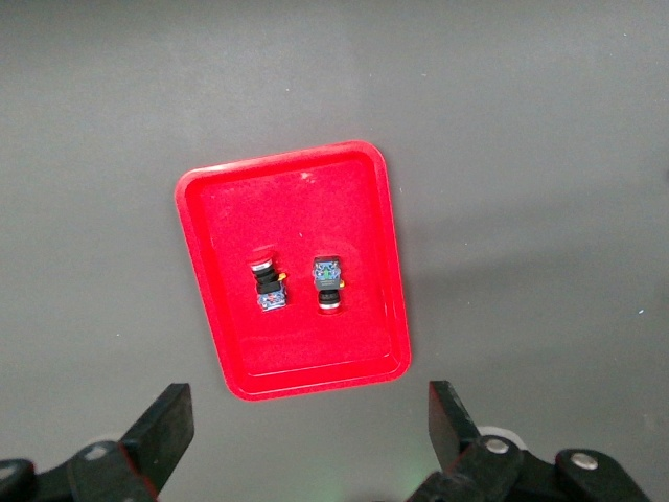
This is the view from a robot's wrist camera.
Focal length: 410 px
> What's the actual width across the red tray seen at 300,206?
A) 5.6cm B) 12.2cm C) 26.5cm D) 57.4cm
C) 26.5cm
